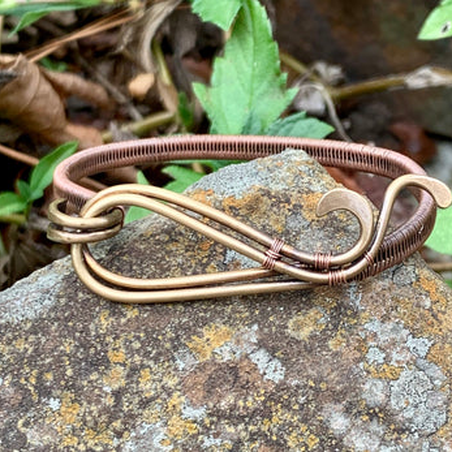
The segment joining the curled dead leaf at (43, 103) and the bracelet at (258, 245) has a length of 8.5 centimeters.
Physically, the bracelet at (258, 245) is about 6.5 centimeters in length.
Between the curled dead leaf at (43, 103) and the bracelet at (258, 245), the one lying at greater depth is the curled dead leaf.
